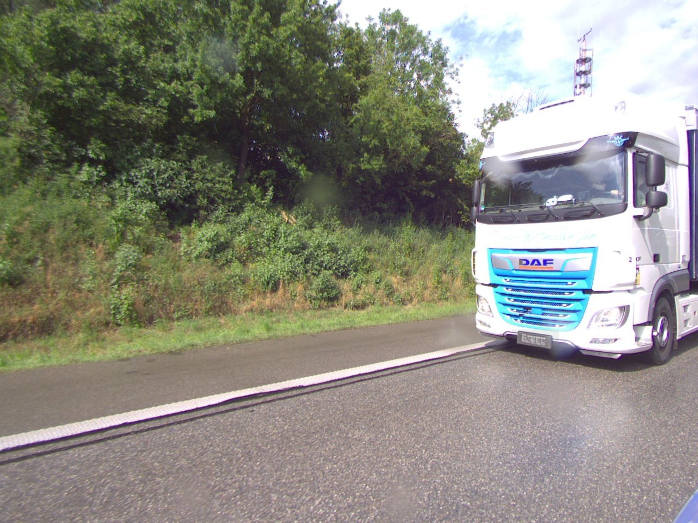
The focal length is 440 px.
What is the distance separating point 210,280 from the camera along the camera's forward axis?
1135cm

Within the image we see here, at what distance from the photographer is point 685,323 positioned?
6732 millimetres

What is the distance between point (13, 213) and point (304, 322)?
746cm

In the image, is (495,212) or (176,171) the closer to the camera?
(495,212)

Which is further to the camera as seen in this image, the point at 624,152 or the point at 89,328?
the point at 89,328

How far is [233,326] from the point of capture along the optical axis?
9.15m

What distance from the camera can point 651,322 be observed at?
5.98 metres

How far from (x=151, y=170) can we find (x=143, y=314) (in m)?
5.25

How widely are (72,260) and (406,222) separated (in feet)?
43.0

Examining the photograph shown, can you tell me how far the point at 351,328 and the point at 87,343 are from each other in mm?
5269

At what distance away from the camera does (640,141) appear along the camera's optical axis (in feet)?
18.9

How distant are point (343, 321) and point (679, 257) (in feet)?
21.7

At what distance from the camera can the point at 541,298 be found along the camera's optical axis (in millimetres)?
6535

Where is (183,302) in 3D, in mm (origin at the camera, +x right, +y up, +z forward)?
(-3972, -943, 10882)

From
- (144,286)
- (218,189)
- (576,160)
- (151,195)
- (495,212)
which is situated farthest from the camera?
(218,189)

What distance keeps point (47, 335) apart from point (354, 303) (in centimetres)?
769

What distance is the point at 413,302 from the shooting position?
15397 millimetres

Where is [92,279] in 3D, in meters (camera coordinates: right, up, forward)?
(-5.69, -0.38, 10.10)

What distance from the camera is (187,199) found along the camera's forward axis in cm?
1428

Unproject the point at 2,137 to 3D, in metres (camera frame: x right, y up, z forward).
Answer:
(-9.35, 3.23, 12.33)

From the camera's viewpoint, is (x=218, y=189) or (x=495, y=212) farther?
(x=218, y=189)

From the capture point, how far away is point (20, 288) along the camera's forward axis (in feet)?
30.6

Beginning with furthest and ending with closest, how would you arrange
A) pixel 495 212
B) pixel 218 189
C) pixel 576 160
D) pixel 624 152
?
pixel 218 189
pixel 495 212
pixel 576 160
pixel 624 152
